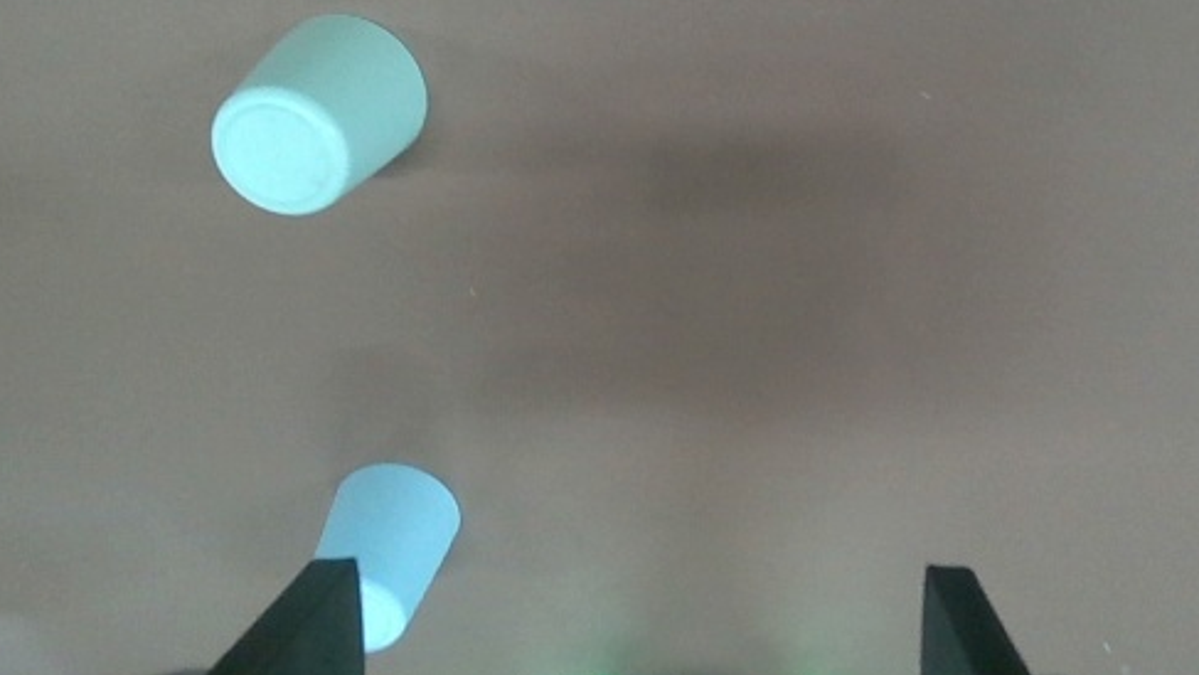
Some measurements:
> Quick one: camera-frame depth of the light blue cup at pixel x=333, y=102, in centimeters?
approx. 39.1 cm
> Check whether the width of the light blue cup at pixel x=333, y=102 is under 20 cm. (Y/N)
Y
